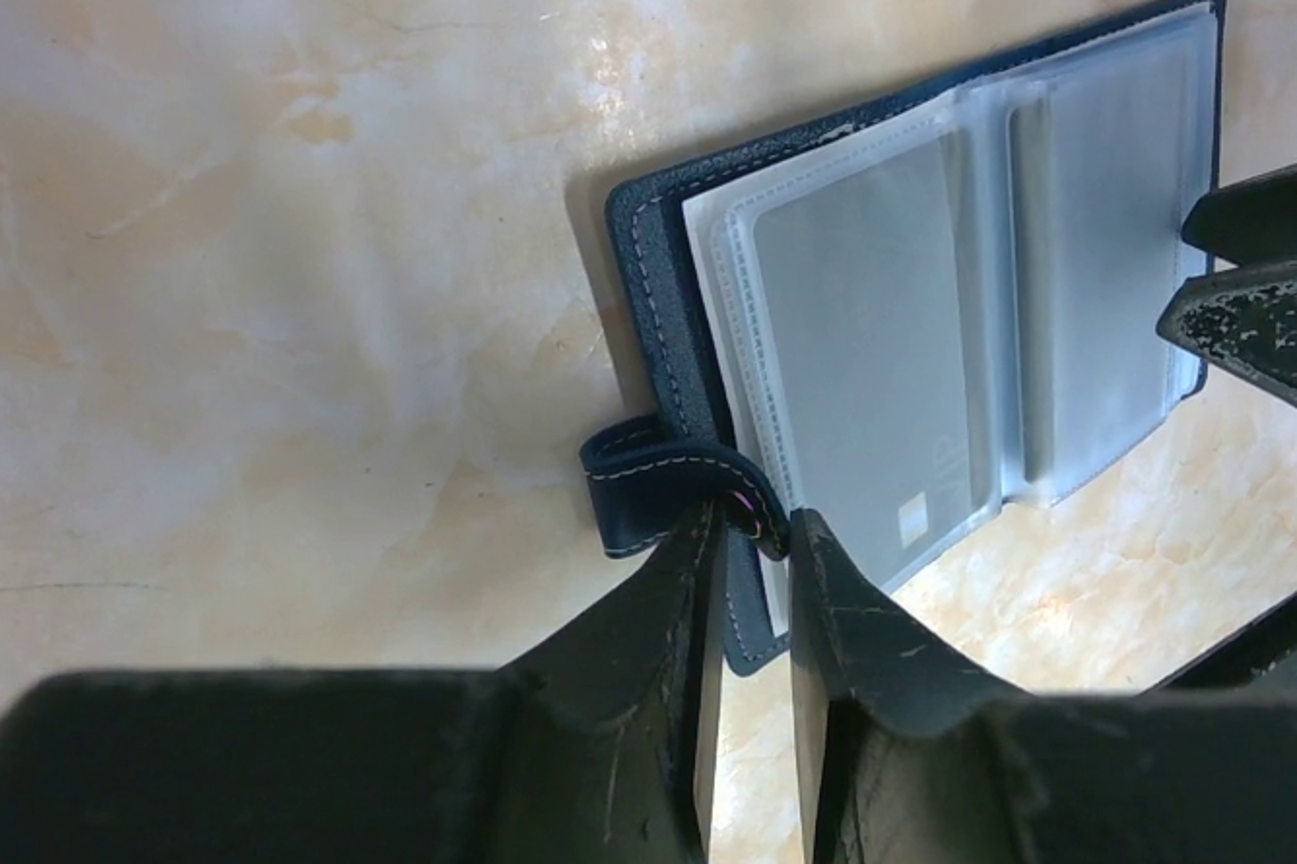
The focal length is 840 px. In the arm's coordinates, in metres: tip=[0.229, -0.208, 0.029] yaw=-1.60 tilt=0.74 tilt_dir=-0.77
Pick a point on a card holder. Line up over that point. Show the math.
Card holder: at (905, 270)
Where the gripper would land: (751, 530)
Offset right in the picture ≈ 0.038 m
Offset up in the picture ≈ 0.042 m
Picture right, in the arm's axes = (cos(yaw), sin(yaw)) = (cos(-1.60), sin(-1.60)) = (-0.029, -1.000)
Picture up, in the arm's axes = (-sin(yaw), cos(yaw)) = (1.000, -0.029)
Move = offset right · picture right + offset up · picture up = 0.038 · (-0.029, -1.000) + 0.042 · (1.000, -0.029) = (0.041, -0.039) m
Goal = tip + move = (0.229, -0.208) + (0.041, -0.039) = (0.270, -0.247) m
Length of the move = √(0.041² + (-0.039)²) = 0.057 m
Lined up before the move (within 0.02 m)? 0.057 ≥ 0.02, so no
